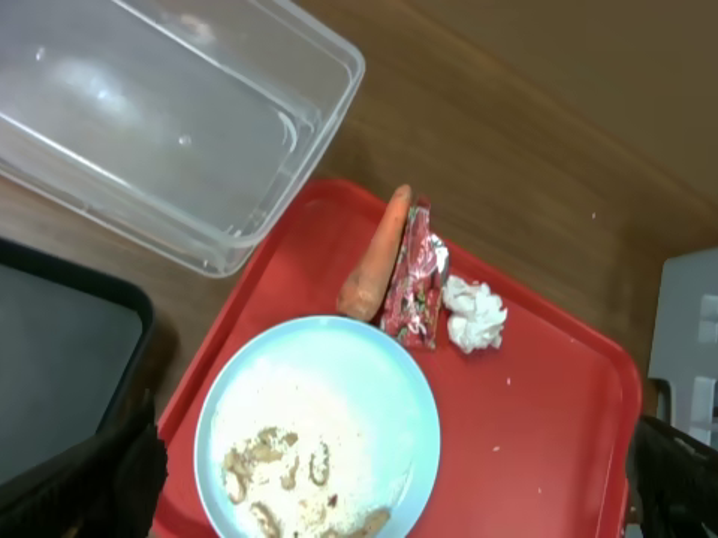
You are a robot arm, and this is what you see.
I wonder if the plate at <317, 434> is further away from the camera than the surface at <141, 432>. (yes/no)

yes

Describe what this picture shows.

A red tray on a wooden surface holds a pale plate of food scraps, a carrot, a shiny red wrapper and a crumpled white tissue, with a clear plastic container and a dark tray nearby.

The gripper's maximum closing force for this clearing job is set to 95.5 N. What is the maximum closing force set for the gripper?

The maximum closing force is set to 95.5 N.

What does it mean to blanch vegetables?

Boil them briefly, then cool them in ice water

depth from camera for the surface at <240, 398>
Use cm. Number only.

36.1

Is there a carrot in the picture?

Yes, there is a carrot in the picture.

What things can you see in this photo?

Plate with food scraps, carrot, shiny wrapper, crumpled tissue, trays, clear plastic container

